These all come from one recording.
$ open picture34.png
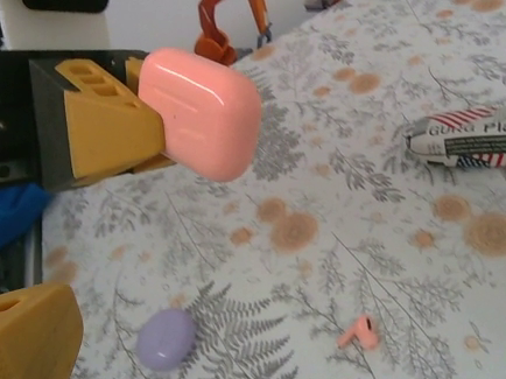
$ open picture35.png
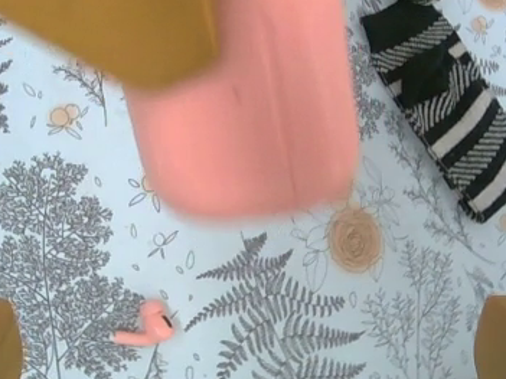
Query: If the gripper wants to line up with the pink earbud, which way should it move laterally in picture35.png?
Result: left
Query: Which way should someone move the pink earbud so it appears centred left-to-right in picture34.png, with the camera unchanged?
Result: left
